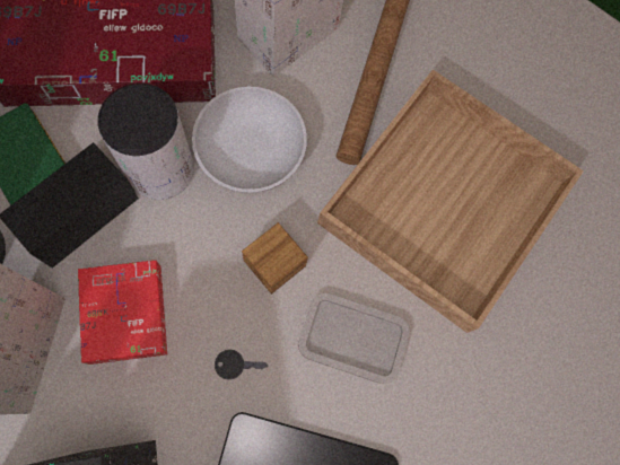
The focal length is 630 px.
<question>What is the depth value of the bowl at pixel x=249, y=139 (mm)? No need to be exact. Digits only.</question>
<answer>646</answer>
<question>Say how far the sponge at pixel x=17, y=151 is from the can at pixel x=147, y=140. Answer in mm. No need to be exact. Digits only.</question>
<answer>175</answer>
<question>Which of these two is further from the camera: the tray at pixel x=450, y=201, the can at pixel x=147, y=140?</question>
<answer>tray</answer>
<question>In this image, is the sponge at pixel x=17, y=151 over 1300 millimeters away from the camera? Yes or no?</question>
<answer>No</answer>
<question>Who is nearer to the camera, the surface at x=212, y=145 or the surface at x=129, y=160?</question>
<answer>surface at x=129, y=160</answer>
